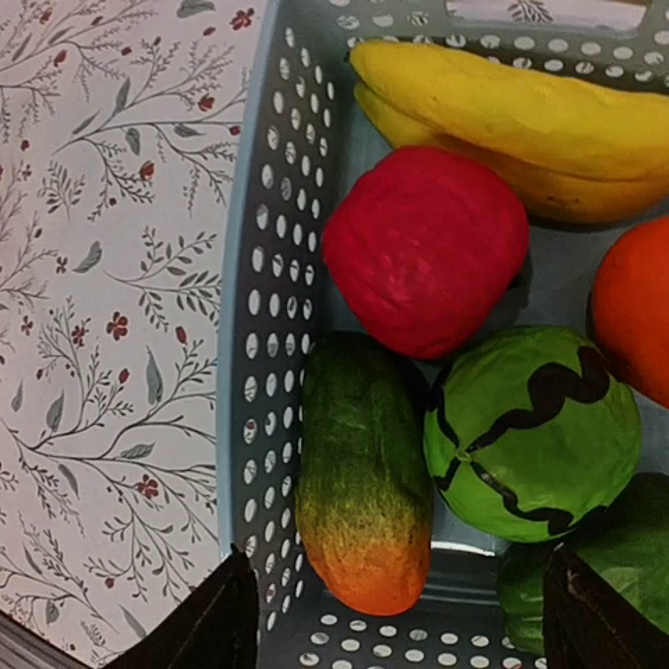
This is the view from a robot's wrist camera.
### From the wrist camera's view, if the gripper slides left, is it moving away from or toward the banana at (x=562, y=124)?
away from

### Between saying the banana is on the photo's right and saying it is on the photo's left, which is accurate, the second or the first?
the first

